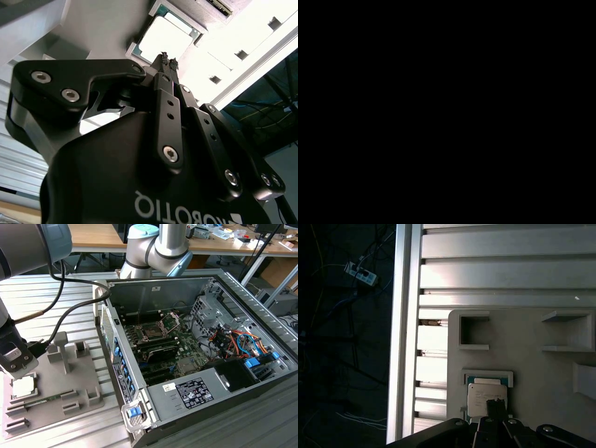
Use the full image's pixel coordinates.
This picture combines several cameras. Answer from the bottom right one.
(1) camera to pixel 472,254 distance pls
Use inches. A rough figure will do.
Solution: 9 in.
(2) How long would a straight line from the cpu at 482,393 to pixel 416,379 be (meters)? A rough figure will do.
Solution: Somewhere around 0.09 m.
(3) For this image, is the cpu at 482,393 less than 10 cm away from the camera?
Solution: No.
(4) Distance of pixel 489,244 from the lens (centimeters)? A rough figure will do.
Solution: Its depth is about 23 cm.
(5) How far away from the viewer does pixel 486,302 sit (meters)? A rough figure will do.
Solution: It's 0.23 m away.
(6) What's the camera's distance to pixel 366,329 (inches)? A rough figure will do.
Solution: Around 49 in.
